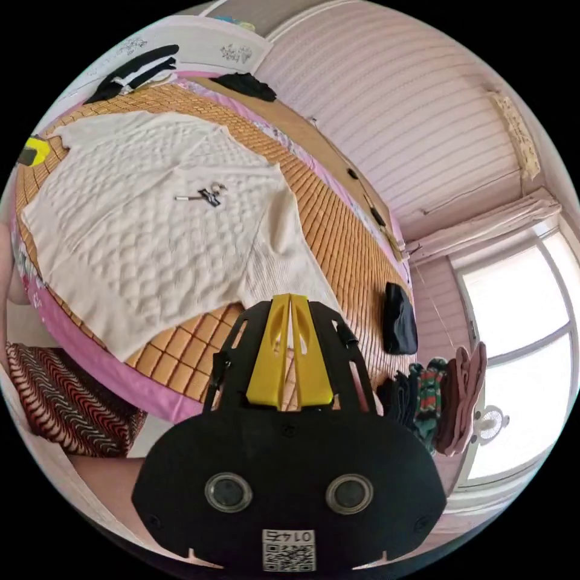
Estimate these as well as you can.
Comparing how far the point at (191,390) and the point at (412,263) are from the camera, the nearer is the point at (191,390).
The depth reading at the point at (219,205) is 315 millimetres.
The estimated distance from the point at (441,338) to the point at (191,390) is 1769 millimetres.
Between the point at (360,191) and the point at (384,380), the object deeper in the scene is the point at (360,191).
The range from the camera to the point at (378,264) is 792 millimetres.
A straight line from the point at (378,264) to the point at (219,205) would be 766 millimetres long.
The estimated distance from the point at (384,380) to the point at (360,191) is 1228 millimetres.
